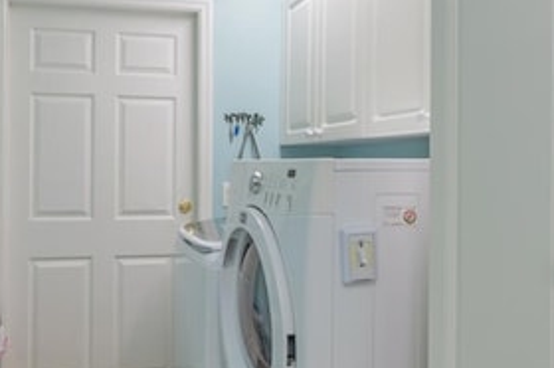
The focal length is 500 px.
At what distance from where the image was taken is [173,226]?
2570mm

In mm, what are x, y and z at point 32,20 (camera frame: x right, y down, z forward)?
(-1223, -811, 2358)

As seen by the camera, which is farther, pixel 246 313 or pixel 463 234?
pixel 246 313

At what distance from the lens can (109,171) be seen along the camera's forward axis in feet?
8.12

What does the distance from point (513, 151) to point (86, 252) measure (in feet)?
6.98

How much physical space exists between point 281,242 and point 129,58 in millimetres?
1702

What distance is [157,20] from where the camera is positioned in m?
2.57

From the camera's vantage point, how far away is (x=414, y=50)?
1.73 m

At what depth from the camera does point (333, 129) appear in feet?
7.09

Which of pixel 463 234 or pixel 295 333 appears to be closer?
pixel 463 234

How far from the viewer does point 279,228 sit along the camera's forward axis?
1227mm

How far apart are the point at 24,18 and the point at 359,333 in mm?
2190

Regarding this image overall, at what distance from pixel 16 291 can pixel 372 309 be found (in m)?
1.91

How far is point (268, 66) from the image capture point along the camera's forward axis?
2.71m

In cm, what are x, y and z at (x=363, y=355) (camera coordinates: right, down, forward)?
(18, 38, 116)

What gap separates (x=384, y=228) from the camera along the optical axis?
3.92 ft

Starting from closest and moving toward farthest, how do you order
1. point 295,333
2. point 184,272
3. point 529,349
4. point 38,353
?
point 529,349 < point 295,333 < point 184,272 < point 38,353

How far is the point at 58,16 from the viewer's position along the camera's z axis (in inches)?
94.5

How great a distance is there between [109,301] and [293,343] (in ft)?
5.24

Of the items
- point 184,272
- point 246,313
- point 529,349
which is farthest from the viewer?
point 184,272

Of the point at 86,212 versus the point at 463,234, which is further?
the point at 86,212

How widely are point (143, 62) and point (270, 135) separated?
767 millimetres

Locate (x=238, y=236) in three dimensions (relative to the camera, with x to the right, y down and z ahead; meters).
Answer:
(-0.13, 0.16, 1.52)
